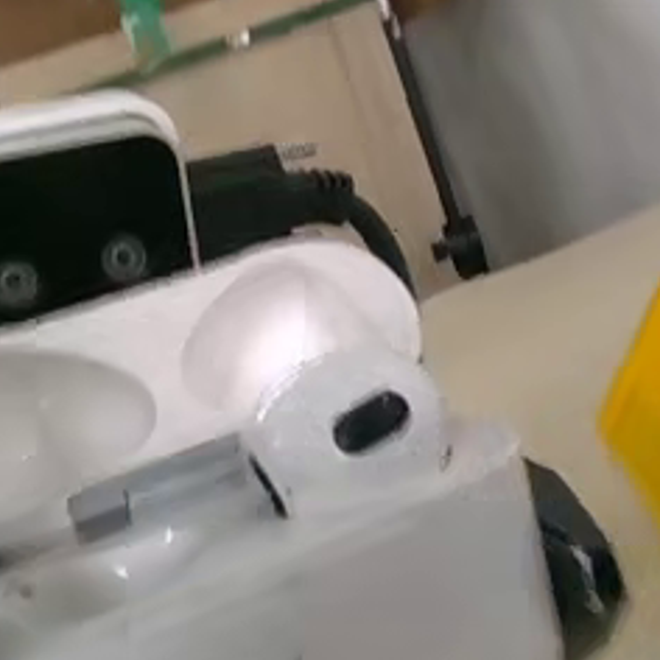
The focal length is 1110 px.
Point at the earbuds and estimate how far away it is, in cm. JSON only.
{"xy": [345, 432], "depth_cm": 9.3}
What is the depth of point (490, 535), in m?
0.091
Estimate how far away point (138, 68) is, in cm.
101.9
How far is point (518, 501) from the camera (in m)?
0.094
